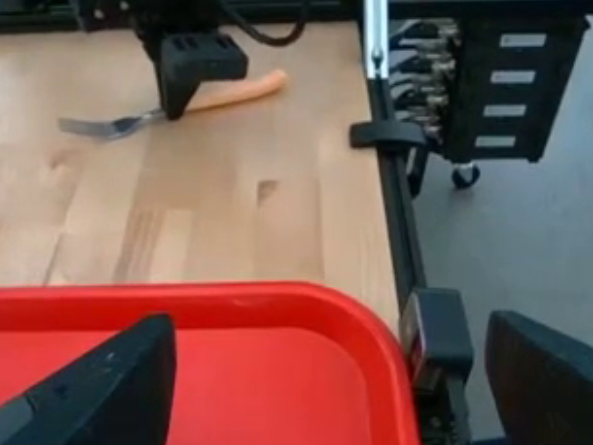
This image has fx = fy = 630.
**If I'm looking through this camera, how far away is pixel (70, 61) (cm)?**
approx. 62.6 centimeters

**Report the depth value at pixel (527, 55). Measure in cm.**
approx. 68.5 centimeters

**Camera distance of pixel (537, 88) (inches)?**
approx. 28.0 inches

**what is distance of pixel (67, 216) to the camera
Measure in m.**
approx. 0.464 meters

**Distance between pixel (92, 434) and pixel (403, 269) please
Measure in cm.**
approx. 36.5 centimeters

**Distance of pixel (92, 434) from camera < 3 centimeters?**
no

